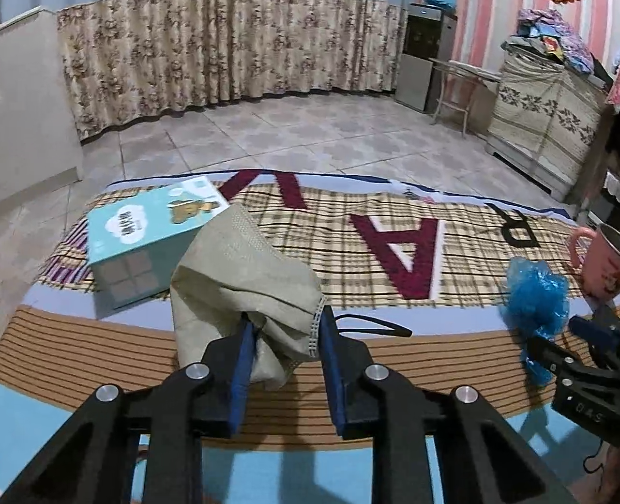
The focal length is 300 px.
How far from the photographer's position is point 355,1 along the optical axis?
1844mm

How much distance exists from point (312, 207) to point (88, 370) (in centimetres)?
24.1

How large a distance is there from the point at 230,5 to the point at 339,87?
1259 mm

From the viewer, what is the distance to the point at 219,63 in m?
1.723

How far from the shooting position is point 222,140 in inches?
59.77

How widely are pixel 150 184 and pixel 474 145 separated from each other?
7.685ft

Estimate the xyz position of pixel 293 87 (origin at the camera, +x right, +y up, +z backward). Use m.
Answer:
(-0.119, 1.356, -2.207)

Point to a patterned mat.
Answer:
(341, 476)

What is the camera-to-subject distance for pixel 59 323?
160 millimetres

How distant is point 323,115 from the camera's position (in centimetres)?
194.5

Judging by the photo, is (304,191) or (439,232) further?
(304,191)

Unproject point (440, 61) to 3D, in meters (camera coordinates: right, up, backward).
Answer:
(1.107, 1.529, -1.915)

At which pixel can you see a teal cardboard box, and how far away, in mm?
(146, 245), 173 mm

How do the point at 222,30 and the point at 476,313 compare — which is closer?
the point at 476,313

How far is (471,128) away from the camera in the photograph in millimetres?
2183

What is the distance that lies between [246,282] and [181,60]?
2104 millimetres

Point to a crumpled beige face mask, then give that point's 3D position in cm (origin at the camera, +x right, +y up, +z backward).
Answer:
(238,288), at (-2.6, -1.4, -10.8)

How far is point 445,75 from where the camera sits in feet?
6.831

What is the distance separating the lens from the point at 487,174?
158.9cm

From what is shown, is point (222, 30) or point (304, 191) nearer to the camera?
point (304, 191)
